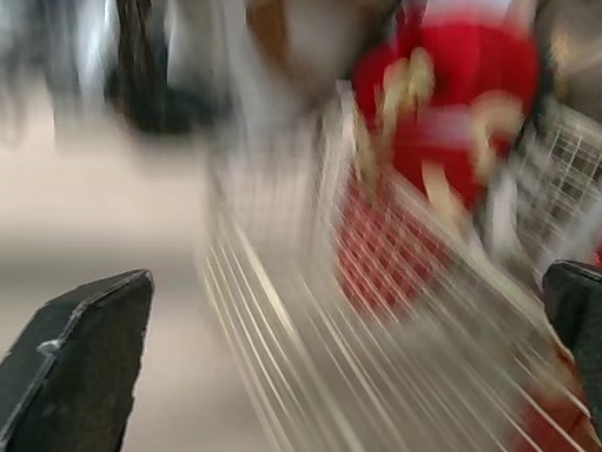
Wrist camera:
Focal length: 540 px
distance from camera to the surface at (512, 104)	22.4 centimeters
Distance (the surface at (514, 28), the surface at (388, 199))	9.0 centimeters
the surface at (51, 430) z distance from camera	6.3 centimeters
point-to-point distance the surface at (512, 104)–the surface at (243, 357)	21.1 centimeters
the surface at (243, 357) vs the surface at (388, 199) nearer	The surface at (388, 199)
